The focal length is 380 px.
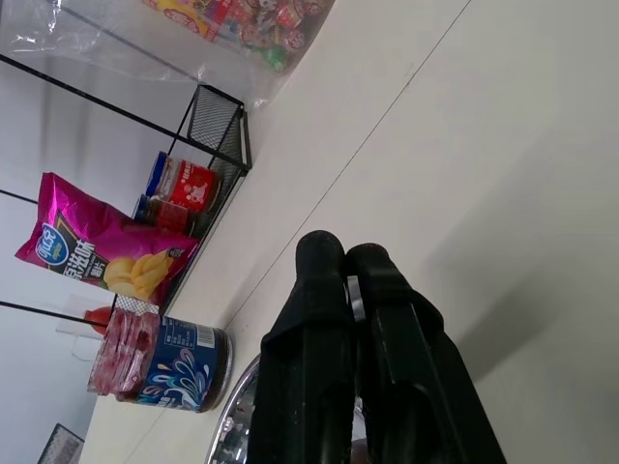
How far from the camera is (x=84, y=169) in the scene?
2.022 ft

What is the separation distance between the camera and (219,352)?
0.26 metres

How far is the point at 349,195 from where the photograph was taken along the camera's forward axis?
0.667ft

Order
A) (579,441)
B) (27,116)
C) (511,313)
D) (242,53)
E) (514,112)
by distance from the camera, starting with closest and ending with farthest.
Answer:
(579,441) → (511,313) → (514,112) → (242,53) → (27,116)

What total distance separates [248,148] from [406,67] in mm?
265

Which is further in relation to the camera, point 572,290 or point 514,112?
point 514,112

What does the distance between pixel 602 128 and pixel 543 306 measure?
49 millimetres

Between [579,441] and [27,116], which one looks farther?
[27,116]

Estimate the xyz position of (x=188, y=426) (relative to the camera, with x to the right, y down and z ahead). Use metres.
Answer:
(-0.092, 0.153, 0.298)

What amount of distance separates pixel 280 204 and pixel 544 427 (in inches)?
8.80

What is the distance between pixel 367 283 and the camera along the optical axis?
3.03 inches

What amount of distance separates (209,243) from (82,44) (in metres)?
0.25

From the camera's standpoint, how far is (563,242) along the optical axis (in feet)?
0.32

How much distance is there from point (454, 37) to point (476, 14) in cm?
1.2

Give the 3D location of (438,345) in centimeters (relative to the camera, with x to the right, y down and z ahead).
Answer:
(2.4, 2.1, 6.9)

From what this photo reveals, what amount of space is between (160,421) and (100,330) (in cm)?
33.8

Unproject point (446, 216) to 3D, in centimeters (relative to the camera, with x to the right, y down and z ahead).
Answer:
(5.0, -0.6, 13.6)

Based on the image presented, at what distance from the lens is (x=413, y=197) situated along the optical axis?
0.16 metres

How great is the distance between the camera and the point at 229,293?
1.045 ft

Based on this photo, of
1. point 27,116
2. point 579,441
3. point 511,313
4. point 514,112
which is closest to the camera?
point 579,441

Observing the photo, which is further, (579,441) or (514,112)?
(514,112)

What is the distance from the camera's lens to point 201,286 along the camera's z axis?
0.41m

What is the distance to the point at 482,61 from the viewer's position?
5.84 inches
